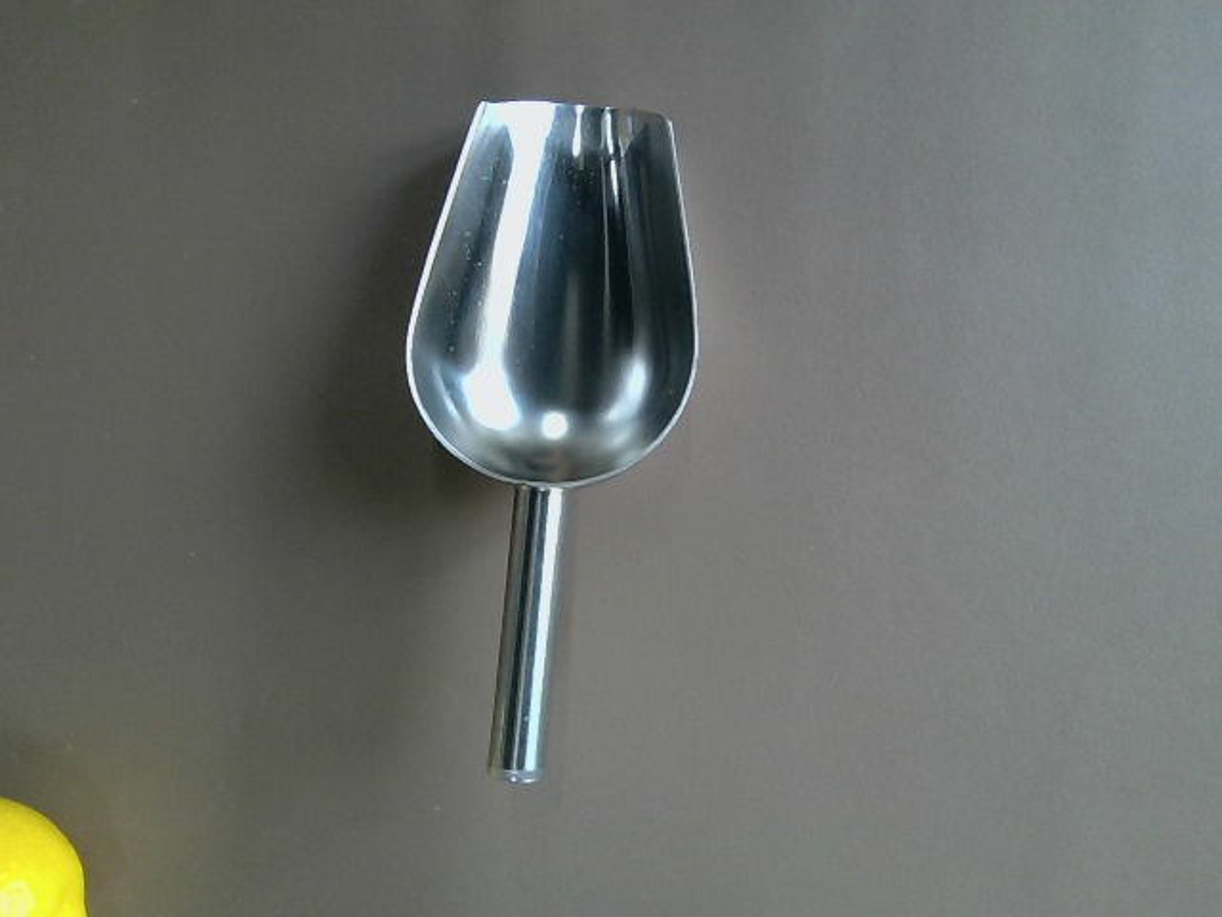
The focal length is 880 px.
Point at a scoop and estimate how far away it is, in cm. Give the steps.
Position in the image: (556, 362)
Edges: (494, 768), (585, 105)
Apparent size = sqrt((585 - 494)**2 + (768 - 105)**2) = 669 px
Actual size ~ 22.4 cm
Distance from the camera = focal length * actual size / apparent size = 880 * 22.4 / 669 = 29.5 cm
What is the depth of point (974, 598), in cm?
33.0
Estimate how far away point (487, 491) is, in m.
0.336
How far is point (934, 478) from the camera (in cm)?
32.9
